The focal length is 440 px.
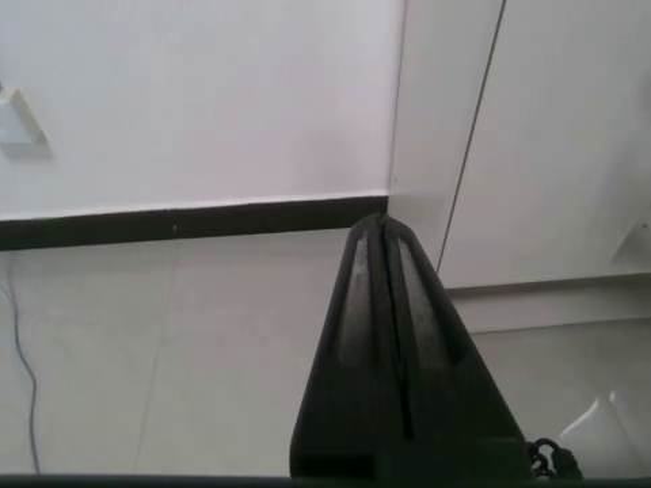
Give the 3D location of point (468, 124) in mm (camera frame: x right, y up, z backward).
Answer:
(113, 95, -346)

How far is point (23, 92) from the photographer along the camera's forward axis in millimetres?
530

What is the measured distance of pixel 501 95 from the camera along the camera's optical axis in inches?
13.04

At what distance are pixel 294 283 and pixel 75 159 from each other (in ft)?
1.107

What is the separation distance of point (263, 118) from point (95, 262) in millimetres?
341

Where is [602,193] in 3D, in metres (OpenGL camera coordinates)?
(0.270, 0.050, -0.418)

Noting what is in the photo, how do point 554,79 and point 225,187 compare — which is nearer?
point 554,79

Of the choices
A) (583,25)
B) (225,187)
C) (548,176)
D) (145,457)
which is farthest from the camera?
(225,187)

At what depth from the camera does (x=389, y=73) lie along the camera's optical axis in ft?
1.814

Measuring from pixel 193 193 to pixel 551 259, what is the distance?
482mm

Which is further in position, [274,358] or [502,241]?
[274,358]

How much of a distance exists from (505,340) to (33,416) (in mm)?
603

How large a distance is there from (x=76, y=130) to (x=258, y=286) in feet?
1.012

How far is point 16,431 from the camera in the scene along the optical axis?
1.711 ft

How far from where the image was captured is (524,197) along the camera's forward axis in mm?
410

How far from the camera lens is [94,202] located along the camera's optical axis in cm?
64.2

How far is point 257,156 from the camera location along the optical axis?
0.619 m

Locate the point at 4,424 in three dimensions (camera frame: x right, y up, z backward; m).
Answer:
(-0.378, -0.214, -0.528)

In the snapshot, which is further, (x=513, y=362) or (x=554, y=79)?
(x=513, y=362)

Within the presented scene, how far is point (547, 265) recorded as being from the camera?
0.489 m

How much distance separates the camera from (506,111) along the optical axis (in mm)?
342

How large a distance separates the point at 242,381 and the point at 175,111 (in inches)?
13.75

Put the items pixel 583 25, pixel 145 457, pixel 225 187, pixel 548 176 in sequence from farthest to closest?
pixel 225 187, pixel 145 457, pixel 548 176, pixel 583 25
